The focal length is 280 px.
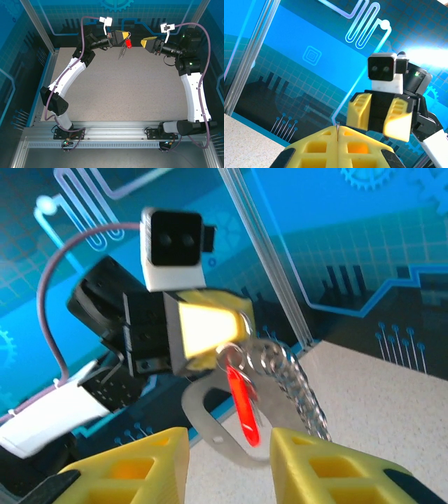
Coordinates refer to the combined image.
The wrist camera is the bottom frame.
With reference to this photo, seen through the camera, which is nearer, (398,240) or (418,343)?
(398,240)

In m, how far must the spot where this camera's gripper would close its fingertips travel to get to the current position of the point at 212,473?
0.720

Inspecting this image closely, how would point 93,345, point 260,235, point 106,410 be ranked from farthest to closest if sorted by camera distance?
point 260,235, point 93,345, point 106,410

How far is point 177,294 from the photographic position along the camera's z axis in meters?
0.187

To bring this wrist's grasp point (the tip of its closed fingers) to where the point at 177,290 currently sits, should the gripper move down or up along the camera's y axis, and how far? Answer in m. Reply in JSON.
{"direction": "up", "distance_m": 0.074}

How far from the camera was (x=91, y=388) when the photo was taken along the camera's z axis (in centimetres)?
30.9

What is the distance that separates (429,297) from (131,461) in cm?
64.5

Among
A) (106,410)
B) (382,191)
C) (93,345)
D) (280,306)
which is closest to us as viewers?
(106,410)

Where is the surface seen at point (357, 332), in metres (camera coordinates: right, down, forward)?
(0.383, -0.019, 0.789)

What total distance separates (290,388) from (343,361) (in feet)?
2.484

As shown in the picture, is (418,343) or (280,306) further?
(280,306)

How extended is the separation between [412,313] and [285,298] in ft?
1.373

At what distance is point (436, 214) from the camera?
44.3 centimetres

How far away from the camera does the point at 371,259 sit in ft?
1.969

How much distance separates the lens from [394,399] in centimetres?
64.8

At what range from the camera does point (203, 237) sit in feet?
0.727

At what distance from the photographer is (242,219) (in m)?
0.844

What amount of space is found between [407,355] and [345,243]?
0.319 metres

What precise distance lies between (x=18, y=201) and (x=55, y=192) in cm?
8.0

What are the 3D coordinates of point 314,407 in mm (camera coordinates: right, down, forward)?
(50, 39, 154)

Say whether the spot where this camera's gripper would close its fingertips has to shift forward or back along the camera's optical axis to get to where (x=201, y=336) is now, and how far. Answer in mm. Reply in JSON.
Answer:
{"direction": "forward", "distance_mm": 67}

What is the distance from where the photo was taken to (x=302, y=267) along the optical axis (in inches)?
32.29

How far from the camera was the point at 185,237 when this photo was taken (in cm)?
21.2

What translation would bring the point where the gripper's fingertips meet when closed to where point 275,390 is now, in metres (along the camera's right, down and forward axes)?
(0.028, -0.005, 0.062)

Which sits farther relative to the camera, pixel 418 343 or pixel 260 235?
pixel 260 235

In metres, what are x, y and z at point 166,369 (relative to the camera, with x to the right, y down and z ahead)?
(-0.047, 0.024, 0.220)

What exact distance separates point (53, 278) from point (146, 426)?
1.673 feet
